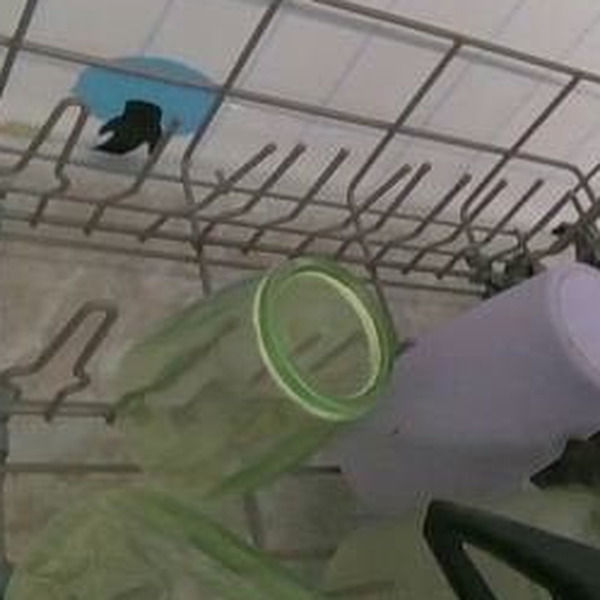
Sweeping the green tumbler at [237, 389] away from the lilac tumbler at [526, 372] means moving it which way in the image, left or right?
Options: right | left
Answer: left
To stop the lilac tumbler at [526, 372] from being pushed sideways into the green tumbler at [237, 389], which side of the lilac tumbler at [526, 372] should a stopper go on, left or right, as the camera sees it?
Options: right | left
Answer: left
